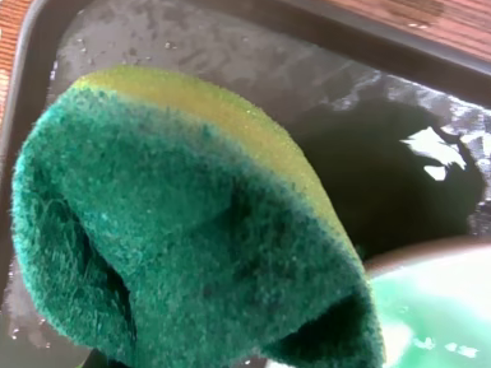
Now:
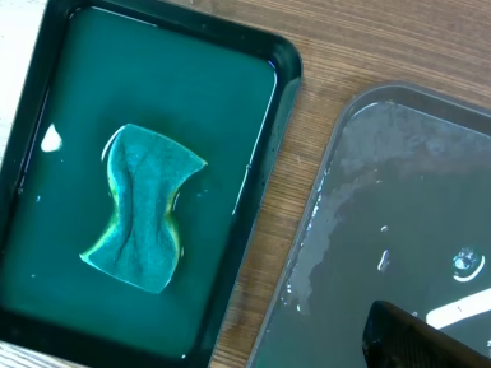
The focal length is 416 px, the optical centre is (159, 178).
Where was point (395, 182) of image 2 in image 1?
hidden
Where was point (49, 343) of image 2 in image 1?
out of view
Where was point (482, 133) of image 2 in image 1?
[327, 47]
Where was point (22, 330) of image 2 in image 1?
out of view
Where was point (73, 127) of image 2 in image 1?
out of view
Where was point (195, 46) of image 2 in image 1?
out of view
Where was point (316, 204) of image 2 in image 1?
hidden
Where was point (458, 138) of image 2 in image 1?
[282, 58]
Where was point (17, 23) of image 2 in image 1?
out of view
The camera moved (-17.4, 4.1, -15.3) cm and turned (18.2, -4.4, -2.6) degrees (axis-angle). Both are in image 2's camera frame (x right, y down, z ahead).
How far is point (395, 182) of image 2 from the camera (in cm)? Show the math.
Match in image 1: hidden, so can't triangulate
Estimated depth ≈ 33.2 cm
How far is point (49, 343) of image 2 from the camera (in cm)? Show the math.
Match in image 1: out of view, so can't triangulate
Estimated depth ≈ 31.8 cm
